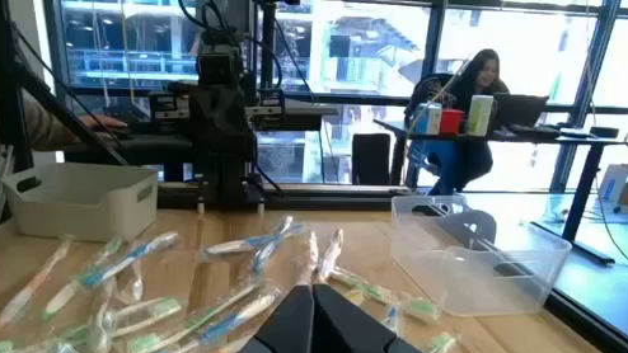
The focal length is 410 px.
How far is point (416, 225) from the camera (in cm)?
61.5
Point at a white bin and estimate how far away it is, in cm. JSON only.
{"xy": [482, 281], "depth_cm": 42.8}
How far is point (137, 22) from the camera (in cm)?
341.0
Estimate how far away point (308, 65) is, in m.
3.622
